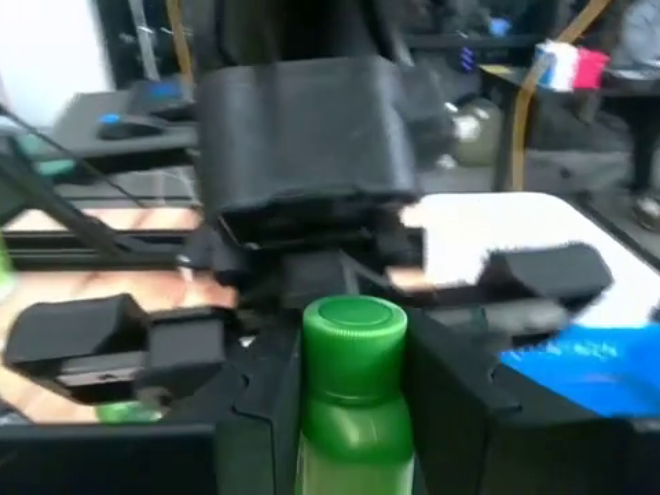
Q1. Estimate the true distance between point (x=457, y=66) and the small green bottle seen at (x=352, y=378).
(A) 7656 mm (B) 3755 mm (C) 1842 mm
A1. B

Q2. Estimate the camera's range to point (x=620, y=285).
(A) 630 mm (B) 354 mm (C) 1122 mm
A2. B

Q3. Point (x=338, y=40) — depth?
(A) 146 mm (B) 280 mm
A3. A

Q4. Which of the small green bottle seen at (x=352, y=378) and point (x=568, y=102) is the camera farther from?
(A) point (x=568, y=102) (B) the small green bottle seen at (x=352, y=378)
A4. A

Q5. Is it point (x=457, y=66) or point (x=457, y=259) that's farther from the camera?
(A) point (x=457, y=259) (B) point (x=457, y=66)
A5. B

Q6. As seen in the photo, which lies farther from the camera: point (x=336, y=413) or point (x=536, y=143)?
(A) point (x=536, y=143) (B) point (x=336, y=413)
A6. A

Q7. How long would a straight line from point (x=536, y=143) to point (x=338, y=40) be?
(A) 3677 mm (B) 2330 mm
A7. A

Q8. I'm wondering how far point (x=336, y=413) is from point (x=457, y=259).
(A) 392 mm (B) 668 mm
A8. A

